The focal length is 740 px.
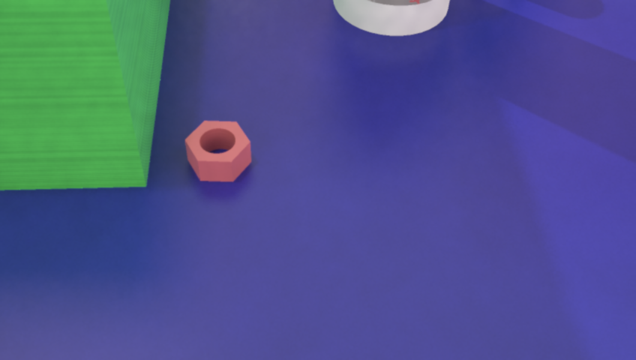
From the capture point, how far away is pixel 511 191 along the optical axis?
10.07 inches

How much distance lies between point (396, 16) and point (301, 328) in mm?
146

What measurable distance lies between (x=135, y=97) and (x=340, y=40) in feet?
0.342

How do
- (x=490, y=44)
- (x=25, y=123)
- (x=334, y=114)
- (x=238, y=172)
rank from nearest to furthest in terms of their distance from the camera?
(x=25, y=123) < (x=238, y=172) < (x=334, y=114) < (x=490, y=44)

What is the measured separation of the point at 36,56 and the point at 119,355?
3.45 inches

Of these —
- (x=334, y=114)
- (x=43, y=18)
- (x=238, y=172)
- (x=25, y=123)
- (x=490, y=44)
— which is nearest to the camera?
(x=43, y=18)

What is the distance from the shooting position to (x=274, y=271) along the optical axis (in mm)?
231

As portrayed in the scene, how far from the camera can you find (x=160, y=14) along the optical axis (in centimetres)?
29.6

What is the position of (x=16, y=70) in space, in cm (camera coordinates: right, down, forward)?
(-8.6, -3.1, 21.3)

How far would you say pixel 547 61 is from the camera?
0.996 feet

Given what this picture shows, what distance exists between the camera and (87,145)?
237 millimetres

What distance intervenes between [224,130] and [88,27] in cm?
6.7

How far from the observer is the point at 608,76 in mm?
299

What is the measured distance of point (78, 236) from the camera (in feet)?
0.779

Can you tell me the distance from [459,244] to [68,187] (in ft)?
0.431

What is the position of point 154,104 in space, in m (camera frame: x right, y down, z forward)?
(-0.060, -0.028, 0.275)

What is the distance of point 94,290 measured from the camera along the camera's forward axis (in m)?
0.224

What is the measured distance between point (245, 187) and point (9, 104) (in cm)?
7.9

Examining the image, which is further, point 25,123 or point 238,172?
point 238,172

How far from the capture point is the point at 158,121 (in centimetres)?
27.4

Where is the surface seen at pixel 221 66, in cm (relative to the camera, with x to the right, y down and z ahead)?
(-3.8, -4.5, 29.6)

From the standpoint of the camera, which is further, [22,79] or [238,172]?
[238,172]

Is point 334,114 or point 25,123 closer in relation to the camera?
point 25,123
